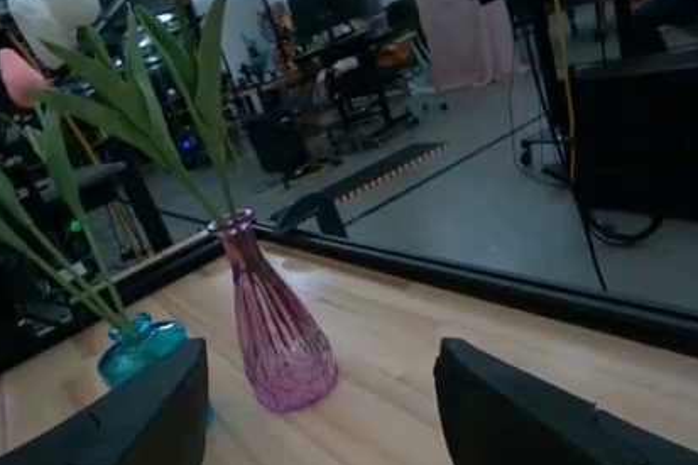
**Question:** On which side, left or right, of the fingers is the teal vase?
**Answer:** left

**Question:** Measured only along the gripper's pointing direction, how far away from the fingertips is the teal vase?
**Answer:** 25.6cm

